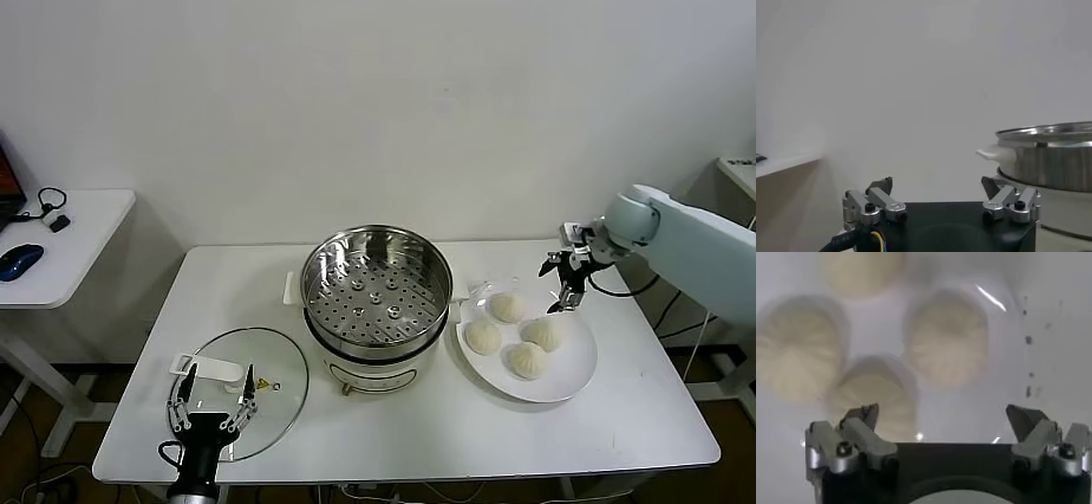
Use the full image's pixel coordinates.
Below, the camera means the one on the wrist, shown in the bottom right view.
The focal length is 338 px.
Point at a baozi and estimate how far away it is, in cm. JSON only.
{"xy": [947, 339], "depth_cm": 34.2}
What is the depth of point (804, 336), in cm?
31.2
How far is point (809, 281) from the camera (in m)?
0.32
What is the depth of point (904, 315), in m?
0.34
